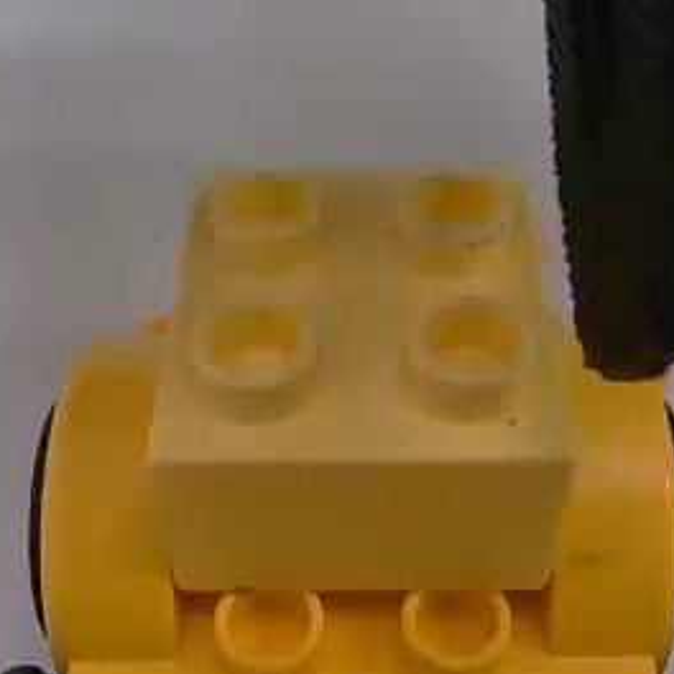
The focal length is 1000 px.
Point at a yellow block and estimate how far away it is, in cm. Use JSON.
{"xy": [363, 432], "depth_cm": 7.8}
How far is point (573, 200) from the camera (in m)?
0.07
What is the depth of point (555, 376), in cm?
8.0
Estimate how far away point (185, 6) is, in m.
0.19
